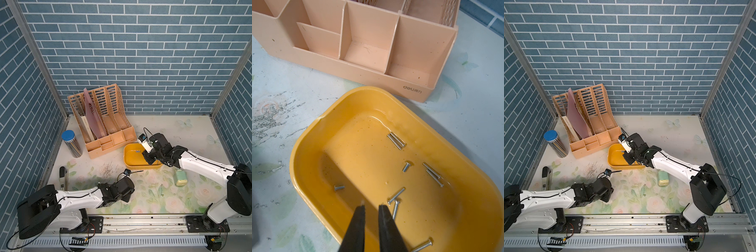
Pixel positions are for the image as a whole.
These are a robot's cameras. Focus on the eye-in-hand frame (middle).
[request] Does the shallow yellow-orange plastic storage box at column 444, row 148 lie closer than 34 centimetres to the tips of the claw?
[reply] Yes
